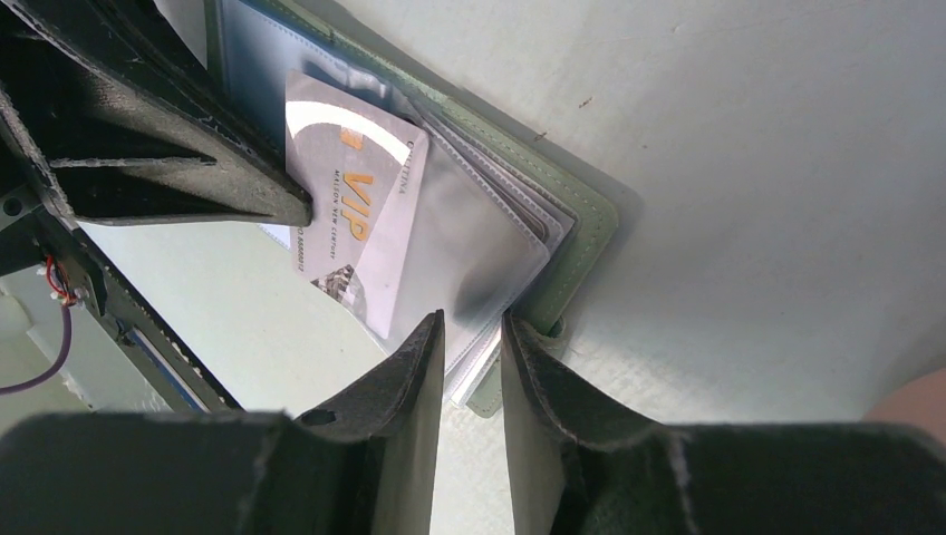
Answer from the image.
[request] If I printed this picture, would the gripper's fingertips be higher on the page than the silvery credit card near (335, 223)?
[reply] No.
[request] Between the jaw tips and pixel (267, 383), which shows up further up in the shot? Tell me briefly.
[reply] In the shot, the jaw tips appear further up.
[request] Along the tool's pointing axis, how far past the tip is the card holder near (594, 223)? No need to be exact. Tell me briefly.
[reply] 6 mm forward.
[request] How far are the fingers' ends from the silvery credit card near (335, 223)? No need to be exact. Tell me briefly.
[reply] Approximately 62 mm.
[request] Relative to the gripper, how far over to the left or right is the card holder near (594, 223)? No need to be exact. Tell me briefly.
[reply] Best guess: 32 mm right.
